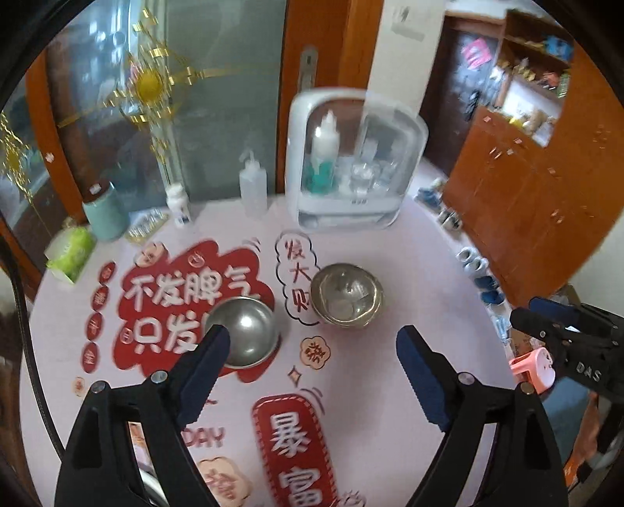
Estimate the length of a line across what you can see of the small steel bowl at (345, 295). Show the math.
Real span ≈ 11.7 cm
Edge pixels: (311, 284), (381, 306)
Span in the image = sqrt((381 - 311)^2 + (306 - 284)^2) = 73 px
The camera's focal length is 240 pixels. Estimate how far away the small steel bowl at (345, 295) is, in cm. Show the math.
Distance = focal length * real span / span in the image = 240 * 11.7 / 73 = 38.5 cm
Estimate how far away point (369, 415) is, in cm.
31.0
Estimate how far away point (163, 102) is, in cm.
36.3
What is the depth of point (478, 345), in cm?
39.2
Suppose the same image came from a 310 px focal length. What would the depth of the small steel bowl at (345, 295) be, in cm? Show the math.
Distance = focal length * real span / span in the image = 310 * 11.7 / 73 = 49.7 cm
